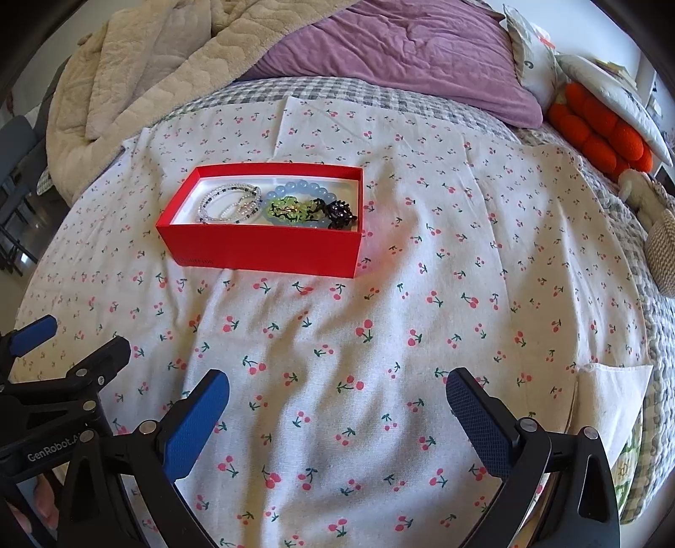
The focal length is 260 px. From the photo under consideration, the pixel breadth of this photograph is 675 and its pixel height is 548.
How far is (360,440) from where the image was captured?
0.158 metres

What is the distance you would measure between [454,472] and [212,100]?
65.3cm

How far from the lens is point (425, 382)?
0.601ft

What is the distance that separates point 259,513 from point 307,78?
0.671 meters

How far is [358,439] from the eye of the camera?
0.158 metres

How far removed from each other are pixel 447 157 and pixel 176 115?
0.518 meters

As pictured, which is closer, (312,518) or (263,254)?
(312,518)

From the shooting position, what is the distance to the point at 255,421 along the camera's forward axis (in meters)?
0.166

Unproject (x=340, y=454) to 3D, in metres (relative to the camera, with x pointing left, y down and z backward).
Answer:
(-0.001, 0.107, -0.153)

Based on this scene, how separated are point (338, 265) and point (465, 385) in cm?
14.8

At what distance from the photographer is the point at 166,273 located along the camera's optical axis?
21.6 cm

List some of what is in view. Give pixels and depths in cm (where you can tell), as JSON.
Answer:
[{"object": "purple pillow", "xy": [401, 55]}, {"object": "red box", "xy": [260, 249], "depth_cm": 20.2}, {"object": "beige quilted blanket", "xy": [160, 71]}, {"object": "cherry-print cloth", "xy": [422, 302], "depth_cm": 21.7}]

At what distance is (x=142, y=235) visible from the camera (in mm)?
237

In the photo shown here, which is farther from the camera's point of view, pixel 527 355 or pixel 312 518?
pixel 527 355

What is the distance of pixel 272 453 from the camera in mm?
152

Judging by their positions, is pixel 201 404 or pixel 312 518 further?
pixel 312 518

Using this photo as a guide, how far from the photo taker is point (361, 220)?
0.632 ft

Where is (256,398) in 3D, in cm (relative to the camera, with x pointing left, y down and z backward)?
(6.1, 7.6, -17.6)
